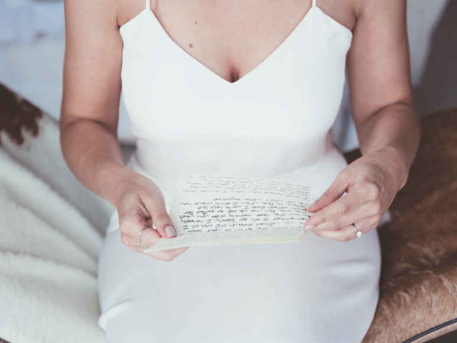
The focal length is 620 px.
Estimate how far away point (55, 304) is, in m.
0.870
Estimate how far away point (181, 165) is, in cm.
96.4
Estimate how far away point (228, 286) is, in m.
0.829
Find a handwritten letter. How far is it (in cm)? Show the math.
Position in the image: (235, 210)
Opposite edges: (170, 215), (307, 203)
Size in the image = sqrt((307 - 170)^2 + (215 - 203)^2) = 138 px
True size ≈ 16.5 cm
Distance = focal length * true size / size in the image = 620 * 16.5 / 138 = 74.1 cm
